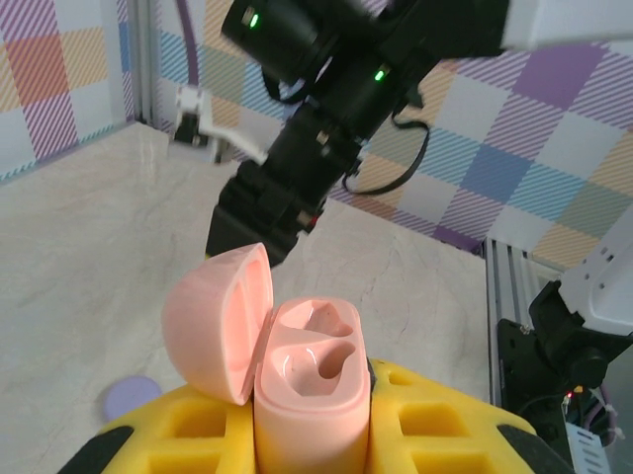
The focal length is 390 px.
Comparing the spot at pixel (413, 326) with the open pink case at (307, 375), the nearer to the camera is the open pink case at (307, 375).
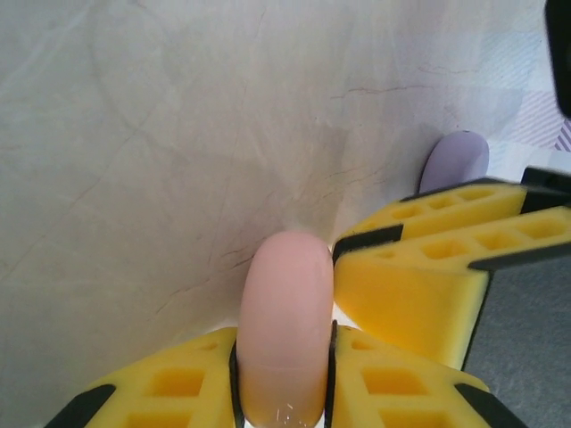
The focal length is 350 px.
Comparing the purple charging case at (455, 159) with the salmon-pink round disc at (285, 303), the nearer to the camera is the salmon-pink round disc.
